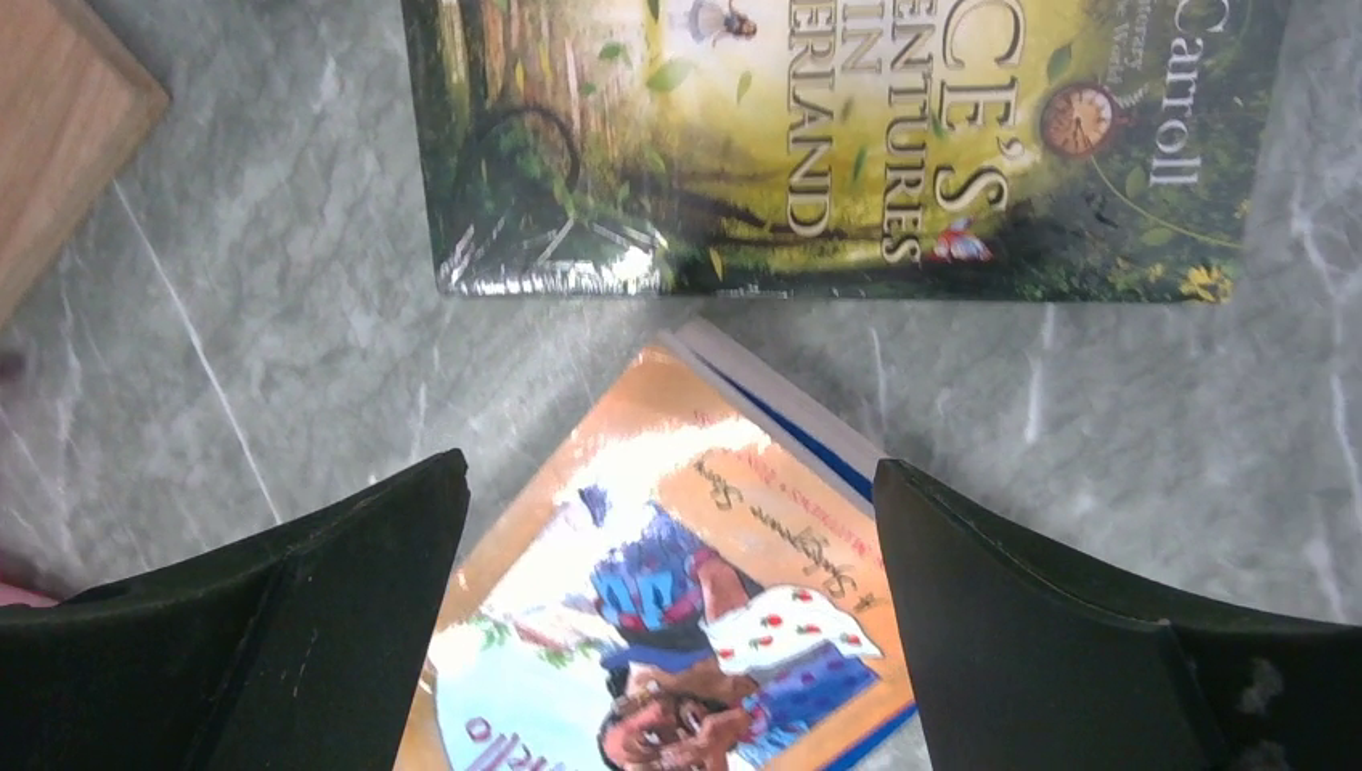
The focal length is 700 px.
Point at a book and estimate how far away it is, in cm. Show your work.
Location: (853, 148)
Opposite edges: (421, 150), (1256, 150)
Size in pixels = 1256 - 421 = 835 px
Physical size ~ 21.7 cm
Distance = focal length * physical size / size in pixels = 700 * 21.7 / 835 = 18.2 cm
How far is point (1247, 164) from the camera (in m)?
0.165
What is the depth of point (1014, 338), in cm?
20.0
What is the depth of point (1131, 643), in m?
0.061
